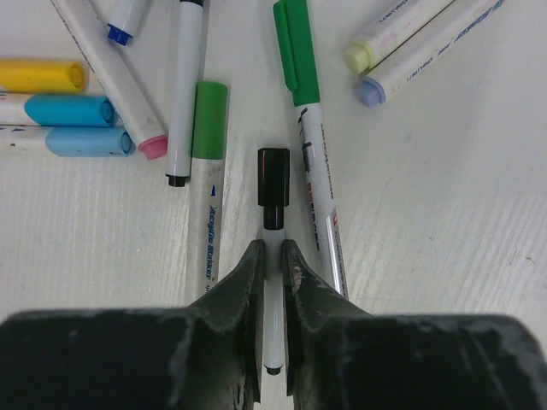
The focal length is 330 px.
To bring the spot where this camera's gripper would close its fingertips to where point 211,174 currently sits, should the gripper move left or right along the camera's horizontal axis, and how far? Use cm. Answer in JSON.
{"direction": "left", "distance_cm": 2.5}

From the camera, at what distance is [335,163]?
142mm

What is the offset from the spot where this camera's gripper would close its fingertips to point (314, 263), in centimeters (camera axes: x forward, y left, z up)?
(0.1, -1.8, -0.7)

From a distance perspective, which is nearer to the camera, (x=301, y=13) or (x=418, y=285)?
(x=301, y=13)

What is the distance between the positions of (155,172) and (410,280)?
0.12 meters

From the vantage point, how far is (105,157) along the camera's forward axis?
144mm

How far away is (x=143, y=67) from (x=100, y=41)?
0.68 inches

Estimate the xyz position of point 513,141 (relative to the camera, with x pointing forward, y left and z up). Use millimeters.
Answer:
(139, -99, 26)

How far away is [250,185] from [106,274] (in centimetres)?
8.0

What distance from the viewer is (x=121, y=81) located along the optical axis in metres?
0.13

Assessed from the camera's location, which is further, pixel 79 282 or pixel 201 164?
pixel 79 282

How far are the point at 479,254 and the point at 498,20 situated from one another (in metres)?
0.10

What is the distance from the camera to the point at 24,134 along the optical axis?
0.13m

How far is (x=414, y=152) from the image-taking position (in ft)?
0.46

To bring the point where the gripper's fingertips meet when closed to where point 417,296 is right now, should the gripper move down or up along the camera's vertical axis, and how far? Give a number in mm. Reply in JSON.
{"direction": "down", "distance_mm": 23}

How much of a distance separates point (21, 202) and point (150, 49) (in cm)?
9.0

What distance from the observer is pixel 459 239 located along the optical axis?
0.482 feet

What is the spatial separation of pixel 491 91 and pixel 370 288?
9.7 cm

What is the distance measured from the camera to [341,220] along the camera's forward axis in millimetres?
147

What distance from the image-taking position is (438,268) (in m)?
0.15

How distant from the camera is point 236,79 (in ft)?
0.45

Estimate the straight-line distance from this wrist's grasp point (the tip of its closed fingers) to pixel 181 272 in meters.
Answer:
0.04

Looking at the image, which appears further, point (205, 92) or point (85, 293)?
point (85, 293)

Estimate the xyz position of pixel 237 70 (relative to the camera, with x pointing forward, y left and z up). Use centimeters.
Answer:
(13.6, 1.7, 5.5)

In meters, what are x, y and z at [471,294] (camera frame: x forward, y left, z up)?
(0.152, -0.088, -0.041)
